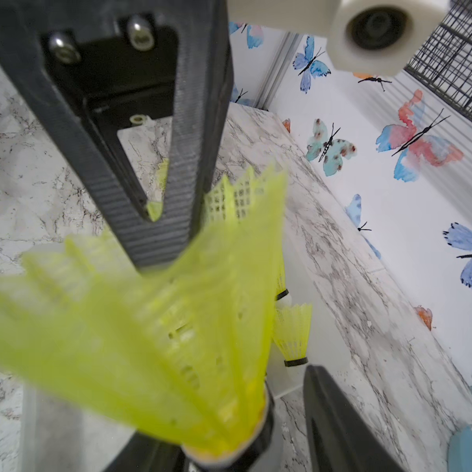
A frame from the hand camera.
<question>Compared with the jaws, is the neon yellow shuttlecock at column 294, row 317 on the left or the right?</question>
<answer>Right.</answer>
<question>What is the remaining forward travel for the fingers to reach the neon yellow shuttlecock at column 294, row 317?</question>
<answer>Approximately 16.3 centimeters.</answer>
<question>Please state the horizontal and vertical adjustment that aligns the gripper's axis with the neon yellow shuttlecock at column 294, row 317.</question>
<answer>Right by 5.3 centimeters; down by 12.0 centimeters.</answer>
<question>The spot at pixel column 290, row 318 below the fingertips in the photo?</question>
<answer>No.</answer>
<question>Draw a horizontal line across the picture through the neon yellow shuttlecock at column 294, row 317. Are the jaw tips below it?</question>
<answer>Yes.</answer>
